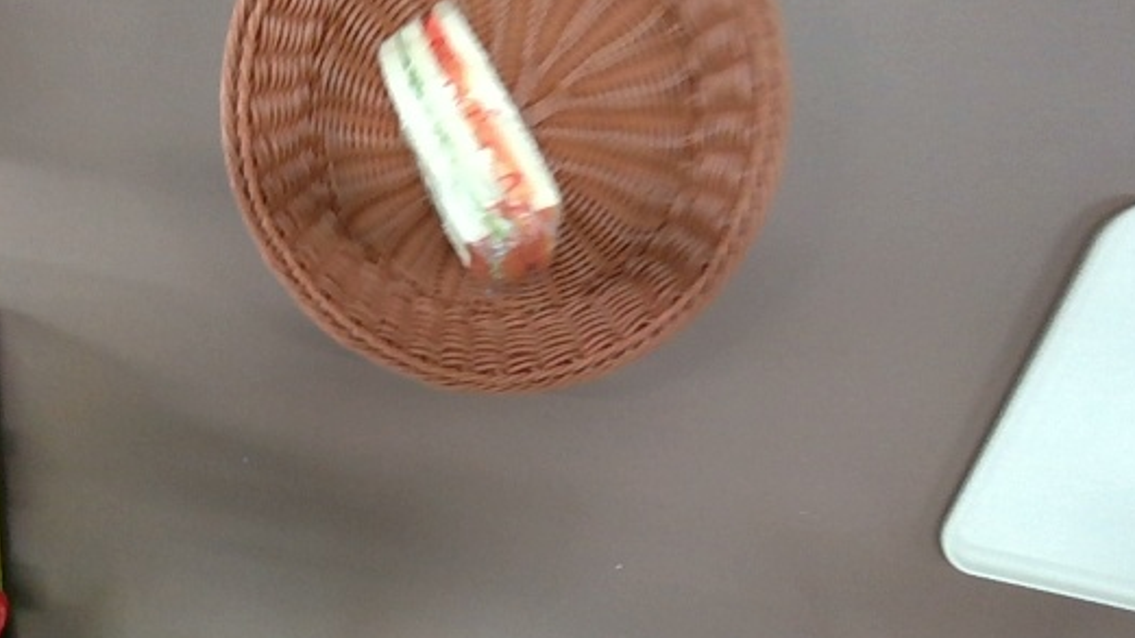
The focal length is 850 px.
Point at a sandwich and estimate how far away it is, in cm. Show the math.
Pixel: (469, 144)
Opposite edges: (420, 168), (520, 118)
Apparent size = √((520 - 420)² + (168 - 118)²) = 112 px
Actual size ≈ 5.4 cm
Distance from the camera = focal length · actual size / apparent size = 850 · 5.4 / 112 = 41.0 cm
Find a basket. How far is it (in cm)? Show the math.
Pixel: (661, 295)
Opposite edges: (225, 133), (780, 133)
Apparent size = 780 - 225 = 555 px
Actual size ≈ 29.0 cm
Distance from the camera = focal length · actual size / apparent size = 850 · 29.0 / 555 = 44.4 cm
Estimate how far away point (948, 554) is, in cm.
58.4
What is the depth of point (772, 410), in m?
0.554
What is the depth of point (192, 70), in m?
0.486
